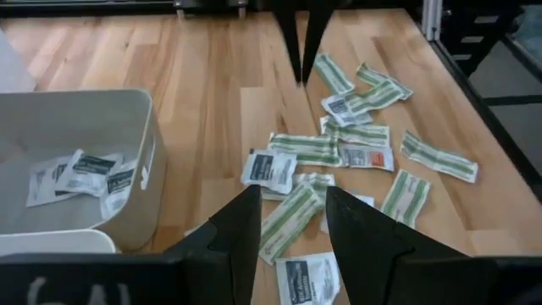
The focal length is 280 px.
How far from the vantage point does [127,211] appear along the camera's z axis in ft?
0.673

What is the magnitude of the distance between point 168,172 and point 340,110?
22.4 cm

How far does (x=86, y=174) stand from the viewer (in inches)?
11.25

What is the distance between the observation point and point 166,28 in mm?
464

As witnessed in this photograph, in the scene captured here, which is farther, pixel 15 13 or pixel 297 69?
pixel 15 13

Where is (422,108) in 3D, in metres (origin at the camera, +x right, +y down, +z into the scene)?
(0.201, -0.063, 0.368)

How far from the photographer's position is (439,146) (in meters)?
0.330

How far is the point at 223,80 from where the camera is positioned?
391 mm

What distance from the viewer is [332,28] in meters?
0.475

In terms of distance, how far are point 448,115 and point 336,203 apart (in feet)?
1.144

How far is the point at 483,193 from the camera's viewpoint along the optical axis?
0.294 metres

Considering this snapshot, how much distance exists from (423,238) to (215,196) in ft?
0.796

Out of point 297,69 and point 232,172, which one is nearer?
point 297,69

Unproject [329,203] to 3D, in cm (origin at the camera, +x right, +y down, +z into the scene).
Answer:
(2.1, 1.8, 9.9)

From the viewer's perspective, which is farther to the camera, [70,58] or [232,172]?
[70,58]

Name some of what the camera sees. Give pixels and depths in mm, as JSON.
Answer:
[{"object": "tray", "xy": [149, 139], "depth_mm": 245}, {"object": "green strip", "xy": [291, 218], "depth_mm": 273}]

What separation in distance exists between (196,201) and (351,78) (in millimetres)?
275

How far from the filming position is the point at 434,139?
0.337 metres
